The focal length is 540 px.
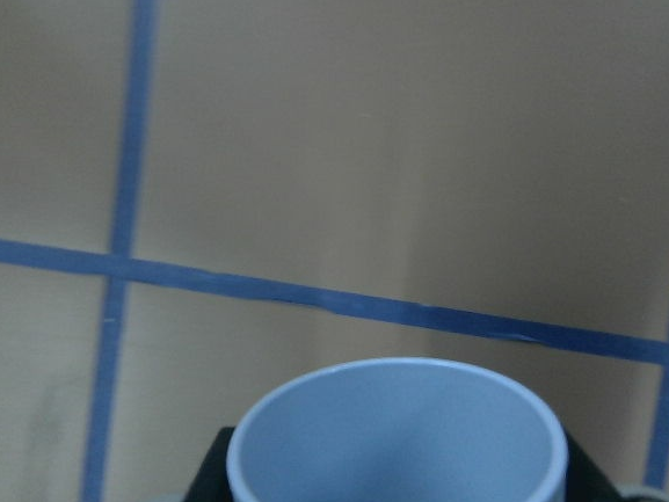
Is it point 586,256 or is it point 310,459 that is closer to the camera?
point 310,459

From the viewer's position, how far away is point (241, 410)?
230 mm

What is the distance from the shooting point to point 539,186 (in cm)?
22.1

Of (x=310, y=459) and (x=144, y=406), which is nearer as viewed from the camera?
(x=310, y=459)

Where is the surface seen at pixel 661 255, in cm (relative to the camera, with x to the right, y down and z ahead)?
(13.6, 0.2, 22.1)

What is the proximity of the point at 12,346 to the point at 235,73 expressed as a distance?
149 millimetres

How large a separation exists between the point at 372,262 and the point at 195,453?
112mm

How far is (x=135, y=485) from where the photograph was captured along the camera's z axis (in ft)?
0.766

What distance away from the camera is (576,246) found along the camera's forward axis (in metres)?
0.222

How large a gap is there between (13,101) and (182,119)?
0.071m

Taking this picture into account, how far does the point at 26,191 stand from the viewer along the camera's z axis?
0.228m

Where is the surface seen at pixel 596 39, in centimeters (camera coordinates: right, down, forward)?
(10.7, -8.6, 21.6)

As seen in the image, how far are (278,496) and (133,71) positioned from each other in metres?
0.174

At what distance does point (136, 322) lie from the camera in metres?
0.230

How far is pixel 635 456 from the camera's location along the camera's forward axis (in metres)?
0.226

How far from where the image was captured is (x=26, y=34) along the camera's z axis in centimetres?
22.4

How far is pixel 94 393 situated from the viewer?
0.232 m

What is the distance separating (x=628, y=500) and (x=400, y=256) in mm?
130

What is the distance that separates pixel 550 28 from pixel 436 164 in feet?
0.234

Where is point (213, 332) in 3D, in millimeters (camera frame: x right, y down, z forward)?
(-51, 34, 229)

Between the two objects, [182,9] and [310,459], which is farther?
[182,9]
